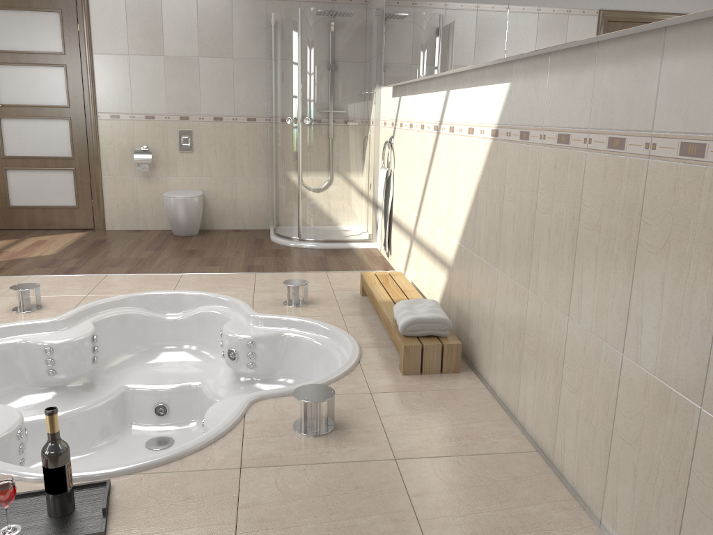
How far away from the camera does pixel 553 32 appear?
5.89 feet

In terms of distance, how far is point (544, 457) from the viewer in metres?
2.05

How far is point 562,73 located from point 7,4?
5175 mm

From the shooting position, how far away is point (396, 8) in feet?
13.0

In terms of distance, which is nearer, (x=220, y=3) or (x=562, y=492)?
(x=562, y=492)

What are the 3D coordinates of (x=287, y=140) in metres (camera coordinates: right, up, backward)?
(-0.58, 1.06, -5.13)

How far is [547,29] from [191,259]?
11.4 feet

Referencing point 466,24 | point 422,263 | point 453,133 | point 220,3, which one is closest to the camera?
point 466,24

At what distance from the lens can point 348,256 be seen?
4925 mm

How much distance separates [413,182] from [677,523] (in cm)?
276

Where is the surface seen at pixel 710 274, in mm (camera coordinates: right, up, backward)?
(738, -14, -1286)

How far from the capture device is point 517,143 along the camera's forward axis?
2.28 m

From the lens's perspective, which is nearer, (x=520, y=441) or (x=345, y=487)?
(x=345, y=487)

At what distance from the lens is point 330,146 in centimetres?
504

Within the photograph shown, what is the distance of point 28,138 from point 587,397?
214 inches

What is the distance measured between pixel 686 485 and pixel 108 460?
8.92ft

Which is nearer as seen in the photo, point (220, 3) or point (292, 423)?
point (292, 423)

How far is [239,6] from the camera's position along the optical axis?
5491 mm

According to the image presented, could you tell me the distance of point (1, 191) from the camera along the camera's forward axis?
560 cm

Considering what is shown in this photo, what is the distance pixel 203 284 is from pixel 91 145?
2.42 metres

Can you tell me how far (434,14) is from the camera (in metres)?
3.08

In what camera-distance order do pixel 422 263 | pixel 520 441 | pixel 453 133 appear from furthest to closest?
1. pixel 422 263
2. pixel 453 133
3. pixel 520 441

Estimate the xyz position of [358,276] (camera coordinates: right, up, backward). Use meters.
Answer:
(0.01, -0.06, -4.33)
